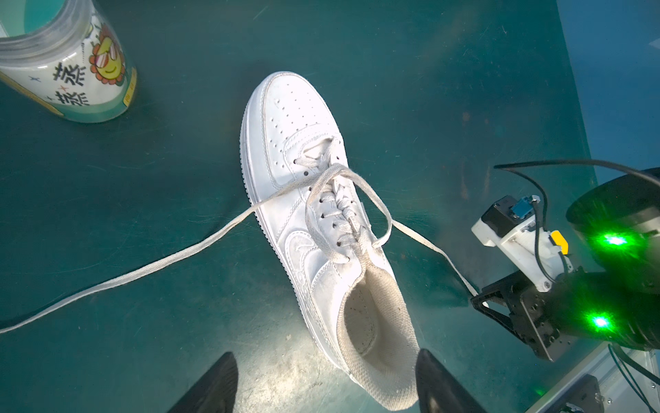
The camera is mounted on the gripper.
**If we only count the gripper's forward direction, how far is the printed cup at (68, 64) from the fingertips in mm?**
approx. 110 mm

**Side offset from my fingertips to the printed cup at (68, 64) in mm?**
158 mm to the left

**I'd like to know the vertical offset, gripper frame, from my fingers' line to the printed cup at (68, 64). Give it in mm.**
106 mm up

